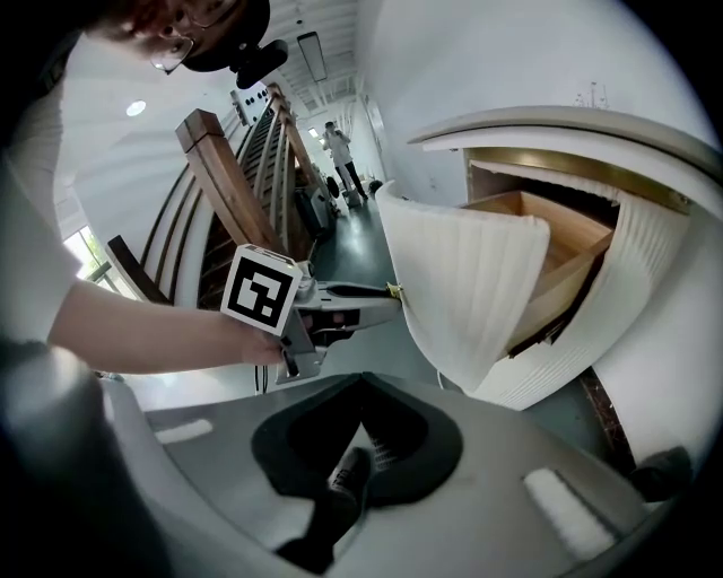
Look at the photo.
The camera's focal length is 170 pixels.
Which is further into the scene, the wooden stair rail near (227, 171) or the surface at (342, 329)?
the wooden stair rail near (227, 171)

Depth to the surface at (276, 173), please. Report lengths in centimeters.
118.1cm

What's the z-distance of the surface at (308, 216) from the camera (centimeters)?
190.1cm

What's the z-distance of the surface at (443, 186) from the camera (centimeters)?
121.6cm

In this photo, does the surface at (341, 221) lie less than 590cm from the point the shot was taken from? Reply YES or NO.
YES

